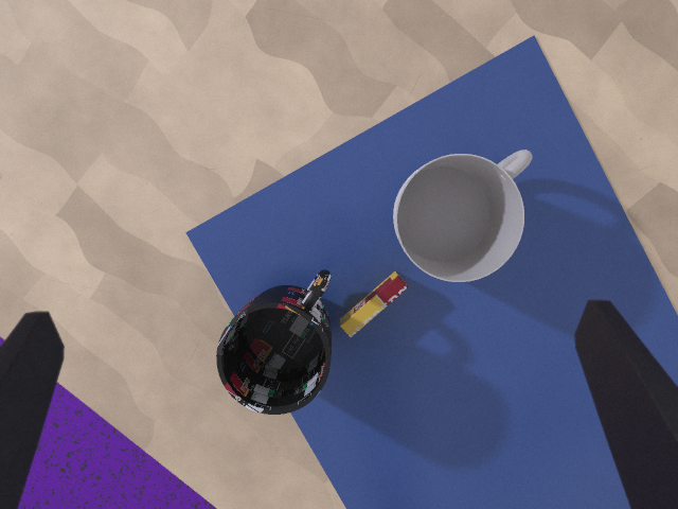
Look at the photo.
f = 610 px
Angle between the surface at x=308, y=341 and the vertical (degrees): 90 deg
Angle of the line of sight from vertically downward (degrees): 6 deg
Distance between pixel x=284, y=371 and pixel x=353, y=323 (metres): 0.076 metres
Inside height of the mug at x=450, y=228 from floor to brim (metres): 0.082 metres
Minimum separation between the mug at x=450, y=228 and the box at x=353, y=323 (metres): 0.019 metres
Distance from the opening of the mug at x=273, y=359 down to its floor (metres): 0.093 metres
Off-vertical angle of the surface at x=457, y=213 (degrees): 90 deg
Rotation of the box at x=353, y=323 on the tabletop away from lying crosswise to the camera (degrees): 42 deg
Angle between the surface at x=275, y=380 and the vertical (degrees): 2 deg
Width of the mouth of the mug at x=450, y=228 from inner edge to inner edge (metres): 0.090 metres
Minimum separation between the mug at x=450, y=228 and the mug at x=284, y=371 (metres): 0.059 metres
